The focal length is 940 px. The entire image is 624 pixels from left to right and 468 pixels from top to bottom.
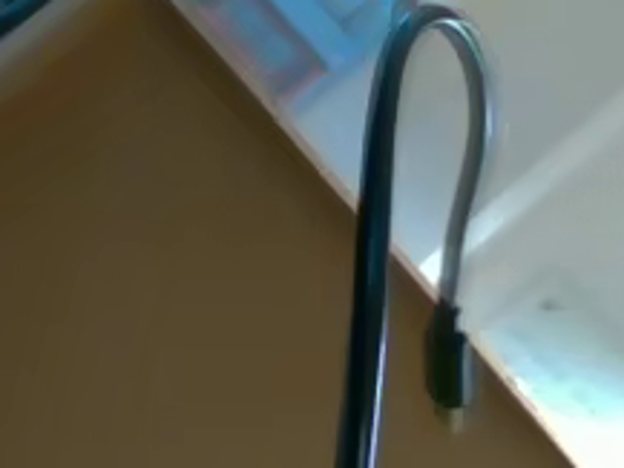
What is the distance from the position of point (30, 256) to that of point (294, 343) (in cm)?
29.9

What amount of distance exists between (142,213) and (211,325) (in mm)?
142

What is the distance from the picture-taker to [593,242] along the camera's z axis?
1730mm

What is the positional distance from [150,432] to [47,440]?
0.356ft

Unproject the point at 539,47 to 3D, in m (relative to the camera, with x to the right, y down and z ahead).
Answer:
(0.444, -0.364, 1.794)

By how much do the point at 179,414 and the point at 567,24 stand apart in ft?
3.923

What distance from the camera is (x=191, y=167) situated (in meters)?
1.016

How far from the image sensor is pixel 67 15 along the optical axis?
1057 millimetres

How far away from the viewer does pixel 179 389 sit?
38.70 inches

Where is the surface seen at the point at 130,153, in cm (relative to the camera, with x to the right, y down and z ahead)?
(-19.4, -8.7, 102.5)

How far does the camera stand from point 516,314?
1.723 meters

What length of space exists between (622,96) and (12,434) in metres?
1.285

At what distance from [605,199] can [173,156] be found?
1007 millimetres

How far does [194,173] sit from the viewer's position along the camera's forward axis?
101.5cm

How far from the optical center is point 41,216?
1023 mm

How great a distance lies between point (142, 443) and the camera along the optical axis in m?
0.978

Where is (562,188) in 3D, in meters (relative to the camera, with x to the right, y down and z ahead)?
(0.477, -0.088, 1.750)

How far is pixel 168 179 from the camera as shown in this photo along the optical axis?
1.017 metres
